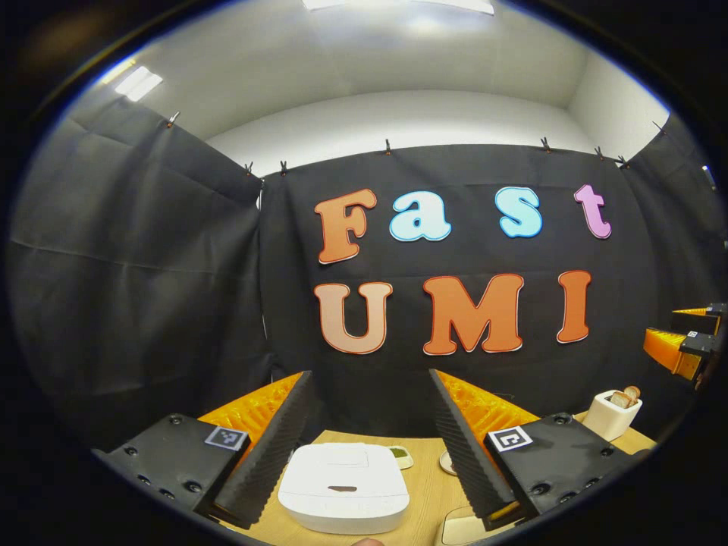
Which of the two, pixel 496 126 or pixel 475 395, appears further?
pixel 496 126

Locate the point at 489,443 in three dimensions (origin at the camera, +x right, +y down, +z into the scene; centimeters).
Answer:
(4.5, 7.0, 5.8)

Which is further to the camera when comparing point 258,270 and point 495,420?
point 258,270

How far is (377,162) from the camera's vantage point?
0.995 meters

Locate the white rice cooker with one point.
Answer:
(343,485)

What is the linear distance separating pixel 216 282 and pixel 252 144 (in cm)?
139.2

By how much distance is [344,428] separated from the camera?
892mm

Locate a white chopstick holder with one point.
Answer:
(612, 413)

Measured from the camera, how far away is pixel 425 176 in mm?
898

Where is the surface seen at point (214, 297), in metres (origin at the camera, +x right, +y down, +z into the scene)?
(-0.551, 0.100, 0.774)

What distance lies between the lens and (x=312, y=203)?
3.536ft

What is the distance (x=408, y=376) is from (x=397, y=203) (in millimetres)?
753

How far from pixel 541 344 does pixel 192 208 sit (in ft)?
4.417

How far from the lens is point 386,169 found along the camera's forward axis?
972mm

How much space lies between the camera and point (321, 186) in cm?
107.8

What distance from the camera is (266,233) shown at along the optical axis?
1.090 meters

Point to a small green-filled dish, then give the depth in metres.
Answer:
(402, 455), 0.570 metres

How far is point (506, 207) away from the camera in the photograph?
76.0 cm

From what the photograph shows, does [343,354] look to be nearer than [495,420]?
No

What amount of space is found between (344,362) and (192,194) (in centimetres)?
95.5
